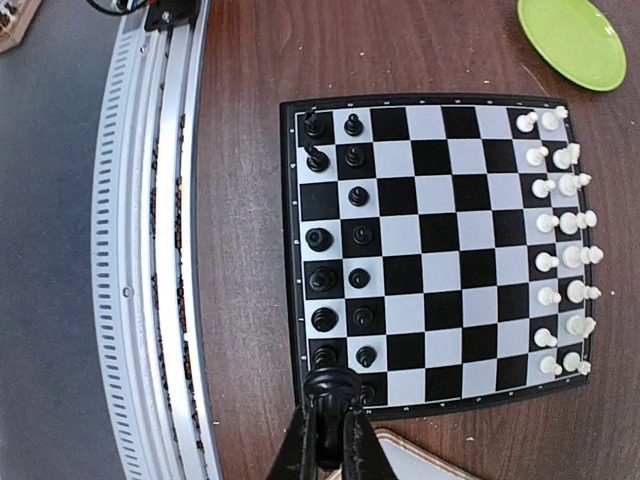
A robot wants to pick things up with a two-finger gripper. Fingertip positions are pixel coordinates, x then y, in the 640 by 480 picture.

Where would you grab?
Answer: [[520, 138], [549, 173]]

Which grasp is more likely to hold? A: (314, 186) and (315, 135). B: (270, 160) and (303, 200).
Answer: A

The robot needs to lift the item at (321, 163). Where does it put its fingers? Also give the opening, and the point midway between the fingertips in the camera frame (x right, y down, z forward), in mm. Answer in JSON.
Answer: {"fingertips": [[300, 139], [331, 179]], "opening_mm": 44, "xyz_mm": [-8, -64, 271]}

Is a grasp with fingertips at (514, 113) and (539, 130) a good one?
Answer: Yes

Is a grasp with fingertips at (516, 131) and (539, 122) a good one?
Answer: Yes

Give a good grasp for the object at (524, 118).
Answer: [[514, 102], [537, 142]]

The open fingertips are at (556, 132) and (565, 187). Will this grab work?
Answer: No

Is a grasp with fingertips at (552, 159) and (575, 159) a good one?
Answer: Yes

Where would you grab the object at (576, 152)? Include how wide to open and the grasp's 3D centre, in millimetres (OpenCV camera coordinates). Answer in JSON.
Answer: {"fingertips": [[551, 148], [576, 167]], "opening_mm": 31, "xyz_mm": [216, -72, 249]}

